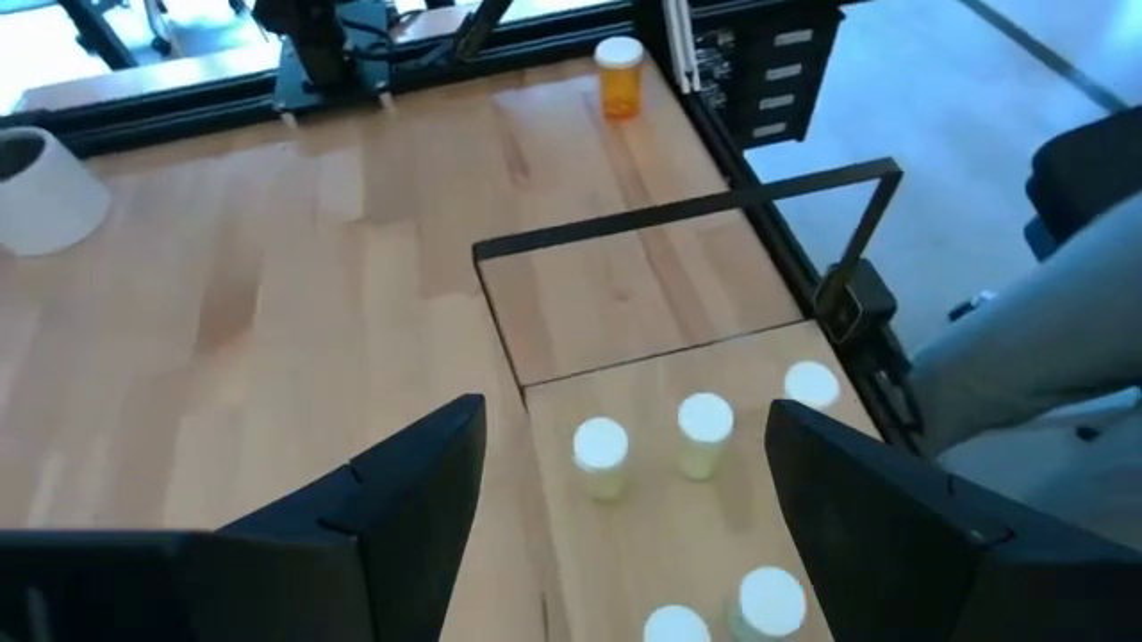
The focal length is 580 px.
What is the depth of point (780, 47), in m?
0.691
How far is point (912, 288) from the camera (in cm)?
147.6
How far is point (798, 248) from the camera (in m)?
0.477
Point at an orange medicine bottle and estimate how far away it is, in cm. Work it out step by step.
Position in the image: (620, 54)
Endpoints: (619, 36), (619, 118)
Size in pixels = 118 - 36 = 82 px
Actual size ≈ 7.6 cm
Depth = focal length × actual size / size in pixels = 580 × 7.6 / 82 = 53.8 cm
